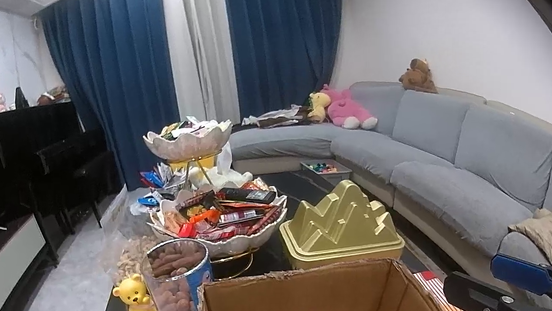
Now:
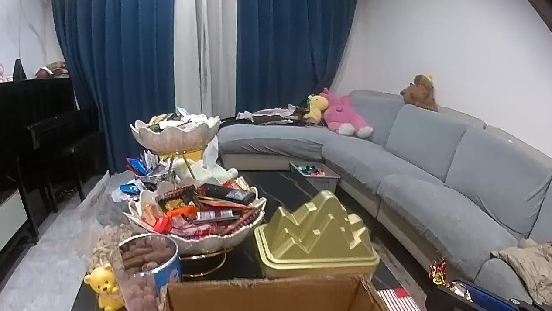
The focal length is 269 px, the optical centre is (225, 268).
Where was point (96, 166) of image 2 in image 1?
[109, 185]
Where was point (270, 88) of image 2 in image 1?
[272, 90]
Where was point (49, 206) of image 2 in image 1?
[66, 229]
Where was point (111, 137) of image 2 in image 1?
[120, 156]
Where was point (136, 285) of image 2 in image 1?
[168, 292]
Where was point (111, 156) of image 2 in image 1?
[122, 175]
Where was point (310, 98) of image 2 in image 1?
[312, 96]
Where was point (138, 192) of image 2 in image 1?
[156, 203]
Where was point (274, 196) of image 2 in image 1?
[291, 195]
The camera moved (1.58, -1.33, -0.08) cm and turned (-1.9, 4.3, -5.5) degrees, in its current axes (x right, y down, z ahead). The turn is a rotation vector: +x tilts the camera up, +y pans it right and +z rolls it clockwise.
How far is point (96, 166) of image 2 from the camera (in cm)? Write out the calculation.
Match in image 1: (109, 185)
Lens distortion: too large to triangulate
Depth by eye ≈ 217.8 cm
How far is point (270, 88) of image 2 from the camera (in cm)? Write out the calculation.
Match in image 1: (272, 90)
Lens distortion: too large to triangulate
Depth by eye ≈ 213.7 cm
